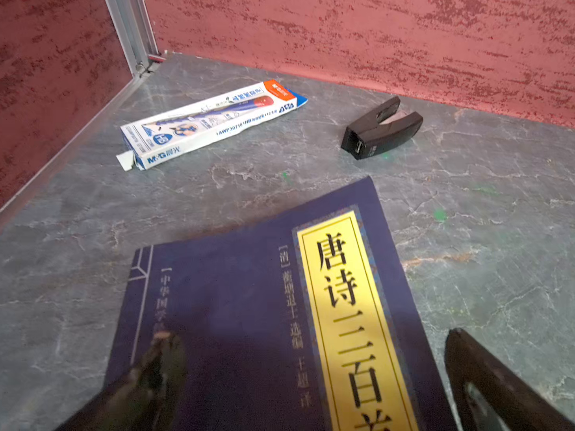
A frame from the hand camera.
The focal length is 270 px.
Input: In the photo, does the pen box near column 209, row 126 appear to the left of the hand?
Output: yes
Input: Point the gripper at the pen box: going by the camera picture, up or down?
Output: up
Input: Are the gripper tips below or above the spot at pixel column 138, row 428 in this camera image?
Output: above
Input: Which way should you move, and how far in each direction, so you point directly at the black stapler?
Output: right: 7.4 cm, up: 1.4 cm
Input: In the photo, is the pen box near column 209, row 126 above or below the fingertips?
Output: above
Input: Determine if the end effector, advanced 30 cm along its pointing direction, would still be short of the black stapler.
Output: no
